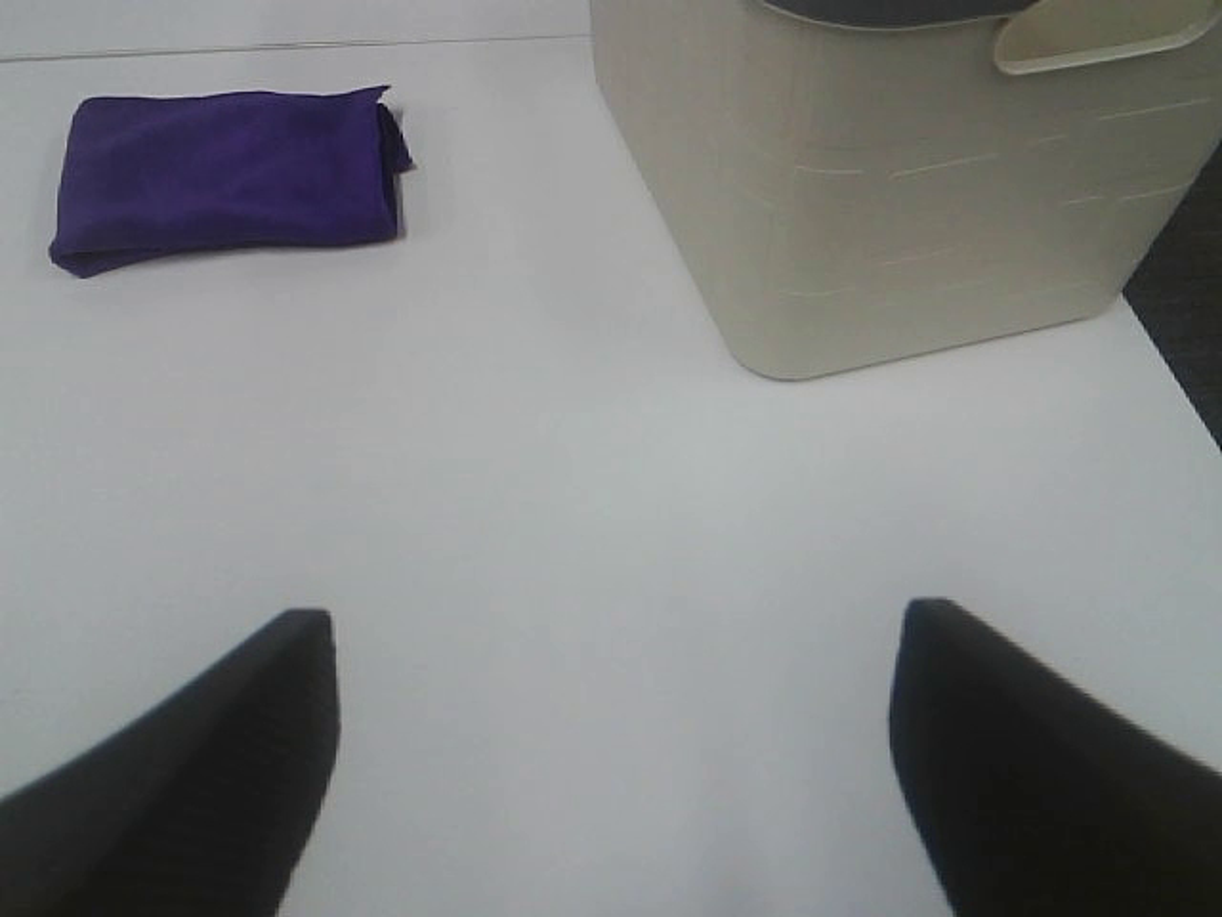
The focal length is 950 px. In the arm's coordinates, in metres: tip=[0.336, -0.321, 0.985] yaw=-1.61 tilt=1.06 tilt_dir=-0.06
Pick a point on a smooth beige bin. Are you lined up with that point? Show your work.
Smooth beige bin: at (898, 191)
Going straight down, the gripper lands: below the picture
Offset right in the picture ≈ 0.121 m
Offset up in the picture ≈ 0.252 m
Picture right, in the arm's axes = (cos(yaw), sin(yaw)) = (cos(-1.61), sin(-1.61)) = (-0.039, -0.999)
Picture up, in the arm's axes = (-sin(yaw), cos(yaw)) = (0.999, -0.039)
Move = offset right * picture right + offset up * picture up = 0.121 * (-0.039, -0.999) + 0.252 * (0.999, -0.039) = (0.247, -0.131) m
Goal = tip + move = (0.336, -0.321) + (0.247, -0.131) = (0.583, -0.452) m
Length of the move = sqrt(0.247^2 + (-0.131)^2) = 0.280 m
Lined up (within 0.02 m)? 0.280 >= 0.02, so no
